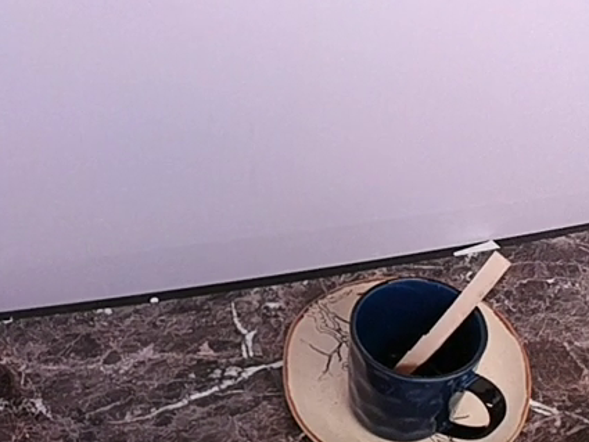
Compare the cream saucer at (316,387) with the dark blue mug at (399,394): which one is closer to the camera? the dark blue mug
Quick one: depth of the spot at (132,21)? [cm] 33.4 centimetres
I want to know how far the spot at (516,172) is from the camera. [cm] 49.1 centimetres
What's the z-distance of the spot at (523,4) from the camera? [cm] 38.9 centimetres
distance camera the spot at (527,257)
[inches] 19.5 inches
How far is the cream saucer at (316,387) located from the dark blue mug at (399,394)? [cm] 9.5 centimetres
